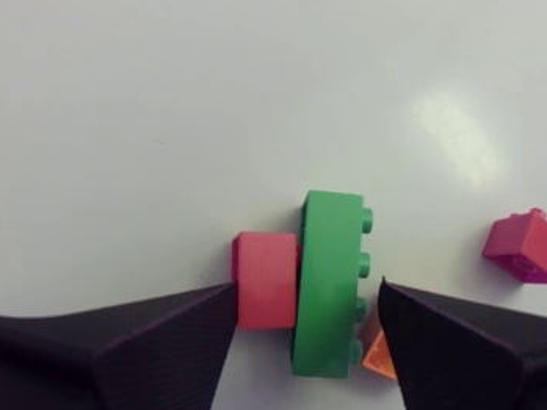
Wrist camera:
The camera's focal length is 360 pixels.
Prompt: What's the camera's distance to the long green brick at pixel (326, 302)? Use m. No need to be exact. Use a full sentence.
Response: The long green brick at pixel (326, 302) is at a depth of 0.13 meters.

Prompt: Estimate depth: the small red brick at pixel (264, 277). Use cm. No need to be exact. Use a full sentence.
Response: The distance from the camera to the small red brick at pixel (264, 277) is 12 centimeters.

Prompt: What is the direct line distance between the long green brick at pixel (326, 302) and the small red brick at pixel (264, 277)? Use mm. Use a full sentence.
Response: The long green brick at pixel (326, 302) and the small red brick at pixel (264, 277) are 25 millimeters apart.

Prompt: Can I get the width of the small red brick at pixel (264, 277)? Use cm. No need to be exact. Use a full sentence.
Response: The width across the small red brick at pixel (264, 277) works out to 2 centimeters.

